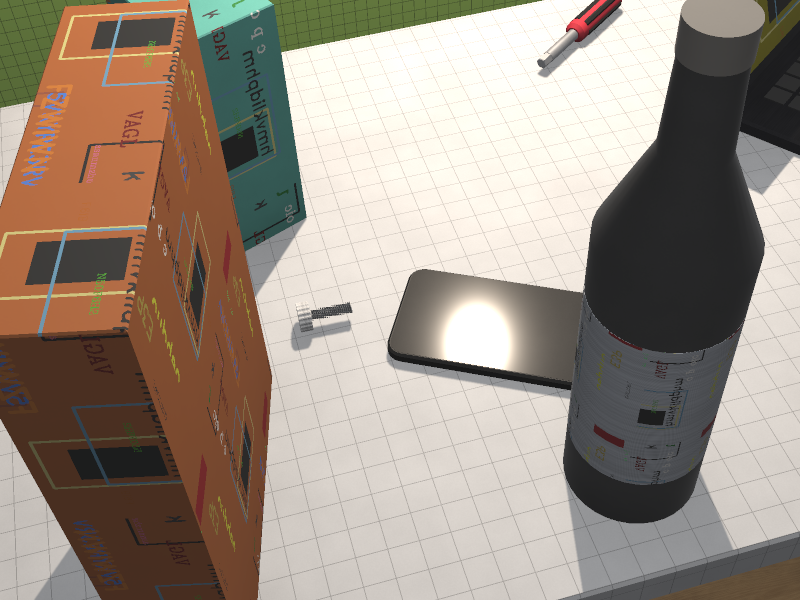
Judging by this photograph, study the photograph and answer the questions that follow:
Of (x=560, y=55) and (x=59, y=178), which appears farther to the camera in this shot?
(x=560, y=55)

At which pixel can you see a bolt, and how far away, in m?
(317, 313), 0.689 m

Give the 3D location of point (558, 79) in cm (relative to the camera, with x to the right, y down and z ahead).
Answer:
(12.7, -17.7, 85.9)

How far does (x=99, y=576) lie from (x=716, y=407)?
0.997ft

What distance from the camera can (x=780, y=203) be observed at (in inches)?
29.66

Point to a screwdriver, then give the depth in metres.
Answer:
(581, 27), 0.877 metres

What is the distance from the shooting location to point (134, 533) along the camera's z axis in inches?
17.22

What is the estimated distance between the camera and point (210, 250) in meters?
0.49

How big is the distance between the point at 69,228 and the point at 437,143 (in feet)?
1.54

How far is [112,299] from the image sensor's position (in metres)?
0.35

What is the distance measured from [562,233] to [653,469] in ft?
0.77

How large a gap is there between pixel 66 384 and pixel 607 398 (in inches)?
10.54

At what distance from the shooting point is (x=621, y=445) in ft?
1.77

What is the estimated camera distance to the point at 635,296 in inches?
18.18

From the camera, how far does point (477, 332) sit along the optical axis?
677 mm

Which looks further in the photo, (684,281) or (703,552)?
(703,552)

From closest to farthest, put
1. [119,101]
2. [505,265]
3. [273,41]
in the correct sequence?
[119,101] < [273,41] < [505,265]

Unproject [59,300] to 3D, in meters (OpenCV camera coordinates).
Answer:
(-0.112, 0.000, 0.353)

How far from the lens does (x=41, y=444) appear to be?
1.274 ft
